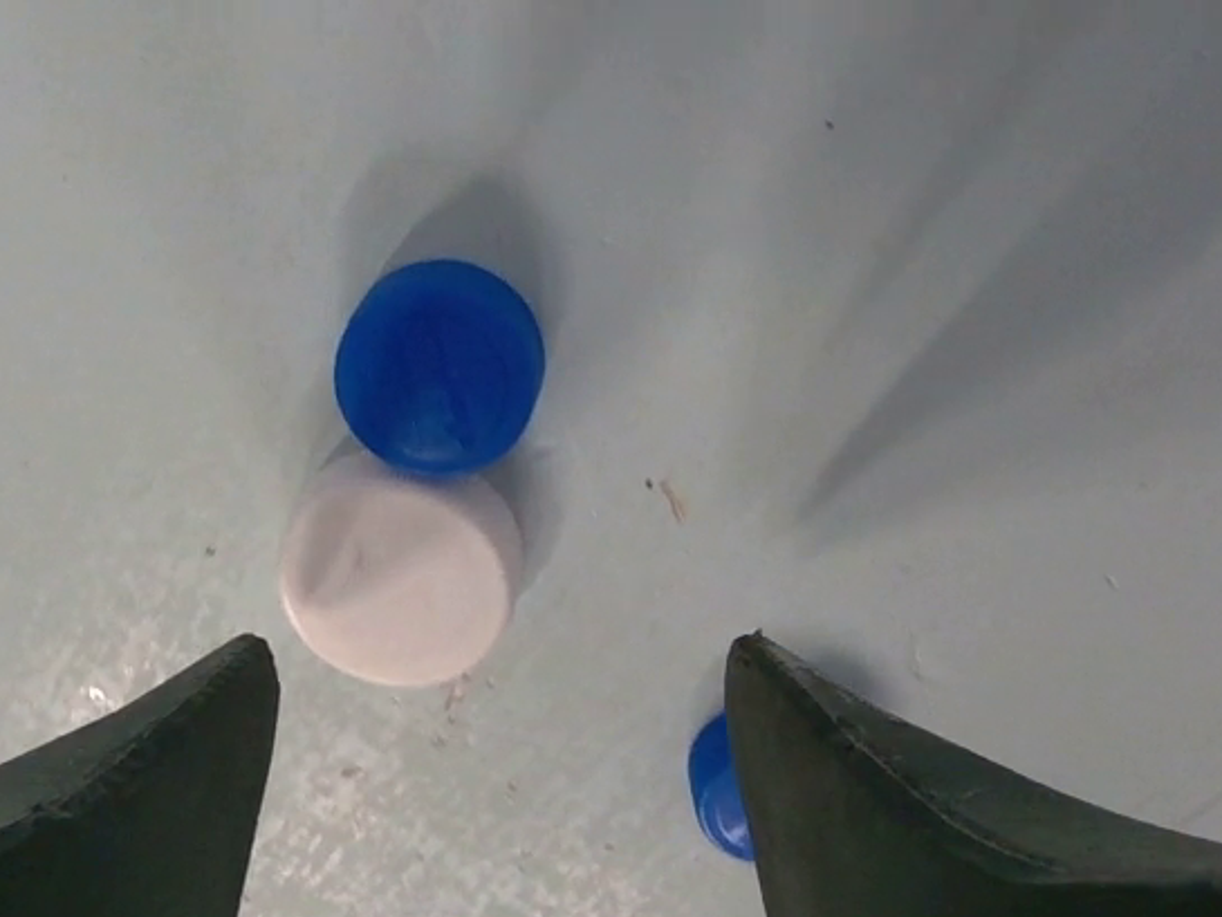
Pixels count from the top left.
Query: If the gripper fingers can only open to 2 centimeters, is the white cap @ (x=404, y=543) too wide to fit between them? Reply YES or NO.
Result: YES
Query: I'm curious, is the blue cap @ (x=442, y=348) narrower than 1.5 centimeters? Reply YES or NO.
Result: NO
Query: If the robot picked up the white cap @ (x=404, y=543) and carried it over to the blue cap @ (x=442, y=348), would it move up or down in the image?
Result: up
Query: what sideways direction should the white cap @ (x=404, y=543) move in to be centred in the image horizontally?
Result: right
